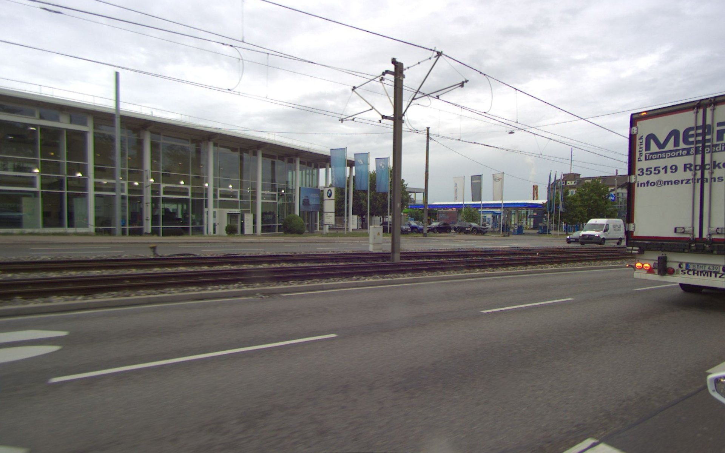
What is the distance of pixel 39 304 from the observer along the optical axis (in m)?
6.16

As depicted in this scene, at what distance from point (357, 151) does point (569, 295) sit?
31.3 m

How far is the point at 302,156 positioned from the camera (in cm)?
4399

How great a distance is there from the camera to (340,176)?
3534cm

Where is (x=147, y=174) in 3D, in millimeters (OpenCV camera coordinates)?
(-14908, -3627, 25407)

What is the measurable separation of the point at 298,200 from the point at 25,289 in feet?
114

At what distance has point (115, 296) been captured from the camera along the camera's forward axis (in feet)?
22.5

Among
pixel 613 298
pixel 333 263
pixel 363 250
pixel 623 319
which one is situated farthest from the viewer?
pixel 363 250

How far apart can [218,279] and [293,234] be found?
2356 centimetres

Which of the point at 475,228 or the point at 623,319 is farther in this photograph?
the point at 475,228

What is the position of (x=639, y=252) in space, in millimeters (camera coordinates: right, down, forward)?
(5696, 457, 7707)

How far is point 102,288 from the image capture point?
7.47m

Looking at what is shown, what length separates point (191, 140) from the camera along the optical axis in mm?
34926

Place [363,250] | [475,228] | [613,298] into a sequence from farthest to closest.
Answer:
[475,228]
[363,250]
[613,298]

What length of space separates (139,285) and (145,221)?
72.2 ft

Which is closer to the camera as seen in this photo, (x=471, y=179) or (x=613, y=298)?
(x=613, y=298)

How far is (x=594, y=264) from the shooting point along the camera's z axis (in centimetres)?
1550

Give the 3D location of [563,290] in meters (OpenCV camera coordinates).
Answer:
(4.90, 1.46, 9.16)

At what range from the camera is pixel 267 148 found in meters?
39.6

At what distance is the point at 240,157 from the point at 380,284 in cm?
3350

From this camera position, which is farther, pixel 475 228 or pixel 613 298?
pixel 475 228

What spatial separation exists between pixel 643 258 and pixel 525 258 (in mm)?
9935

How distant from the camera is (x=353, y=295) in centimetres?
820
